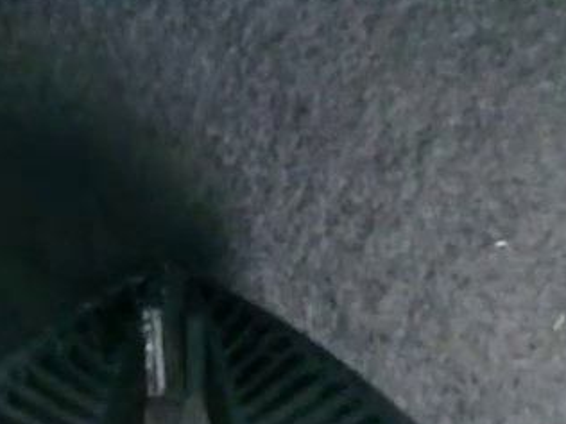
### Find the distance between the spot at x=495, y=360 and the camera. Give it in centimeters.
Roughly 13.1 cm.

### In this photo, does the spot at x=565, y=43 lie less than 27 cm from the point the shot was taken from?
yes

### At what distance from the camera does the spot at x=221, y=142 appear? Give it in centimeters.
12.2 cm.

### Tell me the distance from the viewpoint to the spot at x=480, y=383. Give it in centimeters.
Close to 13.1 cm.

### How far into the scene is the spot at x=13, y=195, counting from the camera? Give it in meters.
It's 0.122 m away.

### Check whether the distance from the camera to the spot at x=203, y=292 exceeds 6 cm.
yes

